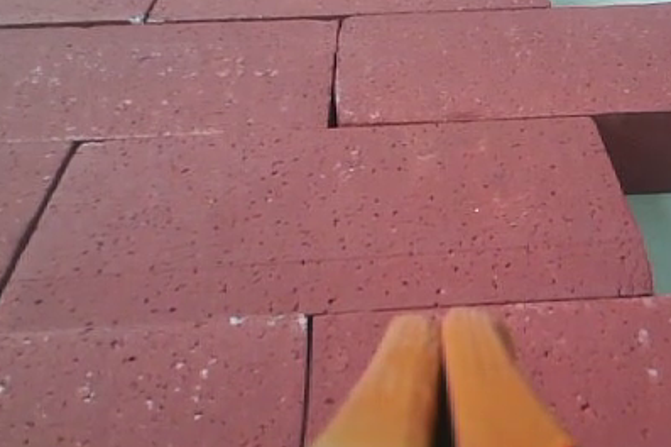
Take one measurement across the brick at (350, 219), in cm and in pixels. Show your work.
Physical size ≈ 23.5 cm
Opposite edges: (33, 236), (627, 205)
Apparent size = sqrt((627 - 33)^2 + (236 - 205)^2) = 595 px
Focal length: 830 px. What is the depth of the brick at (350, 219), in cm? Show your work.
Depth = focal length * physical size / apparent size = 830 * 23.5 / 595 = 32.8 cm
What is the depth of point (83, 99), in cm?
41.4
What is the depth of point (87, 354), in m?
0.277
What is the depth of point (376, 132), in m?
0.384
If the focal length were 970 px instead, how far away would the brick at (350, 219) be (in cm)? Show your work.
Depth = focal length * physical size / apparent size = 970 * 23.5 / 595 = 38.3 cm
